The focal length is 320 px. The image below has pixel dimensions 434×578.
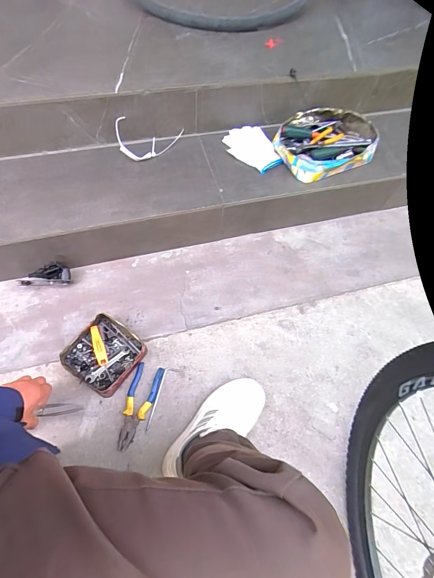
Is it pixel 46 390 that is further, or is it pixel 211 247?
pixel 211 247

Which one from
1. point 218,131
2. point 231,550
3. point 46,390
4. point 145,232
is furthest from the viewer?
point 218,131

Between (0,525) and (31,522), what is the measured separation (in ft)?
0.097

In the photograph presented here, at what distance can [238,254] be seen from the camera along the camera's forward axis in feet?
3.150

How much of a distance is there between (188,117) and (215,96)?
0.093 meters

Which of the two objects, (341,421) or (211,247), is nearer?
(341,421)

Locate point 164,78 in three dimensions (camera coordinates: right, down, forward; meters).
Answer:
(-0.139, -0.559, 0.840)

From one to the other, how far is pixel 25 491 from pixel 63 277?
2.128 ft

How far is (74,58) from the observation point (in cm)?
83.7

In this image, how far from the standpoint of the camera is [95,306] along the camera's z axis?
0.865 m

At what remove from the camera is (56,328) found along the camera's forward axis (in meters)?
0.830

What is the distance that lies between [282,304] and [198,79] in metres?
0.660

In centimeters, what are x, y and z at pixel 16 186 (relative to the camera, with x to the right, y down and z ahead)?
(-54.4, -27.8, 85.8)

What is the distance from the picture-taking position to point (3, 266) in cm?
84.3

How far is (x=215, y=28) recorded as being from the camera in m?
0.915

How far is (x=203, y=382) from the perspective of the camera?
0.786m

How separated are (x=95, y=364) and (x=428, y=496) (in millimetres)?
813

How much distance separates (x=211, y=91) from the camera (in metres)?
0.828

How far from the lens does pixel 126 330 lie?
80.2 cm

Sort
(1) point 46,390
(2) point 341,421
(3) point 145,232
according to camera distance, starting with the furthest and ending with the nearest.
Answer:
(3) point 145,232, (2) point 341,421, (1) point 46,390

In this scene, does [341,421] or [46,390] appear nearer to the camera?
[46,390]

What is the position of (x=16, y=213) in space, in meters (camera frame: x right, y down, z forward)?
(-0.509, -0.191, 0.803)

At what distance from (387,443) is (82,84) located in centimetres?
119.8
